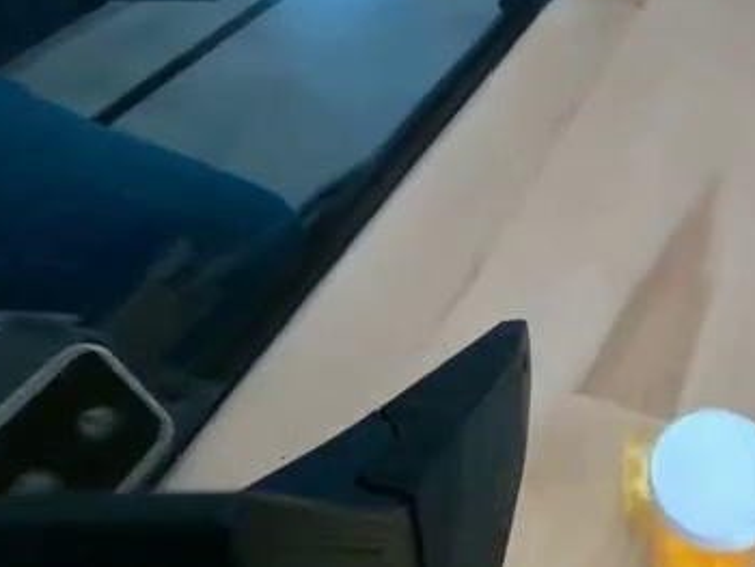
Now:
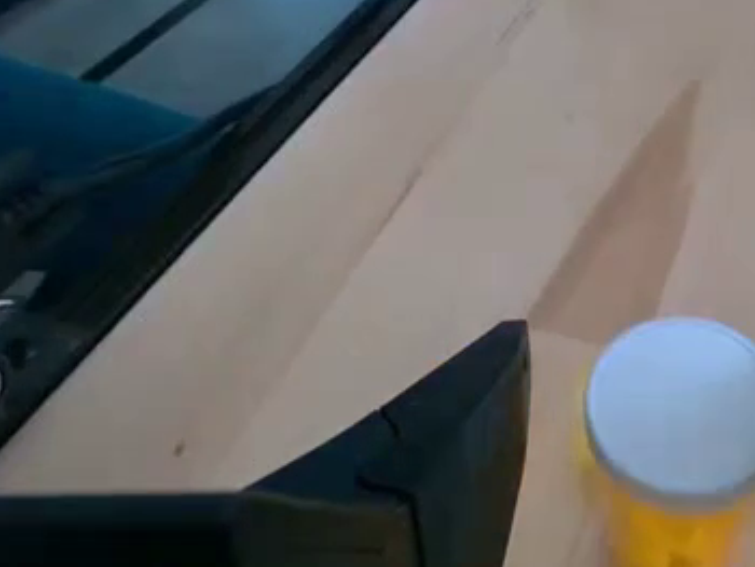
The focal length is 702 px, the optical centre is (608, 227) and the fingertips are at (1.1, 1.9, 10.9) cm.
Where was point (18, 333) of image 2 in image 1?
[173, 387]
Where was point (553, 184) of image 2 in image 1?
[597, 268]
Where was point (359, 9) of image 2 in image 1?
[427, 101]
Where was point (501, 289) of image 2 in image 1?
[555, 358]
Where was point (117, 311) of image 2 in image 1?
[240, 370]
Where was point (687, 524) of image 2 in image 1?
[710, 556]
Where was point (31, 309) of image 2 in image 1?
[176, 366]
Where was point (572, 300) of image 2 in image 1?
[615, 374]
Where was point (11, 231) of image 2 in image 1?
[174, 306]
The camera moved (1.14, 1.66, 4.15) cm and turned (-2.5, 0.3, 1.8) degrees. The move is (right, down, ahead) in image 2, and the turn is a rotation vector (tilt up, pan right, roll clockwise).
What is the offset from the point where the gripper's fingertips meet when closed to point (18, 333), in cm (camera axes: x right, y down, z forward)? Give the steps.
Match in image 1: (173, 387)
Lens distortion: small
With the camera's turn undone = (173, 387) rotated by (2.5, -0.3, -1.8) degrees = (177, 369)
Parallax in x = 177 - 18 = 159 px
Pixels from centre = 177 - 608 = -431 px
Depth = (focal length · move right - pixels from centre · move ahead) / parallax = (702 · 1.14 - (-431) · 4.15) / 159 = (800.28 - (-1788.65)) / 159 = 2588.93 / 159 = 16.3 cm
Right of the camera ≈ -13.9 cm
Down from the camera ≈ 2.5 cm
From the fingertips = (right, down, depth) - fingertips = (-13.9, 2.5, 16.3) - (1.1, 1.9, 10.9) = (-15.0, 0.6, 5.4) cm
Would the fingertips close on that exact spot? no
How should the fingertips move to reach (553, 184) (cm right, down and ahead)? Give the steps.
Match in image 1: (597, 268)
Lens distortion: small
With the camera's turn undone = (597, 268) rotated by (2.5, -0.3, -1.8) degrees = (594, 238)
Parallax in y = 238 - 184 = 54 px
Pixels from centre = 238 - 227 = 11 px
Depth = (focal length · move down - pixels from centre · move ahead) / parallax = (702 · 1.66 - 11 · 4.15) / 54 = (1165.32 - 45.65) / 54 = 1119.67 / 54 = 20.7 cm
Right of the camera = (x - centre x) · depth / focal length = (553 - 608) · 20.7 / 702 = -1.6 cm
Down from the camera = (y - centre y) · depth / focal length = (184 - 227) · 20.7 / 702 = -1.3 cm
From the fingertips = (right, down, depth) - fingertips = (-1.6, -1.3, 20.7) - (1.1, 1.9, 10.9) = (-2.7, -3.2, 9.8) cm
Would the fingertips close on that exact spot? no
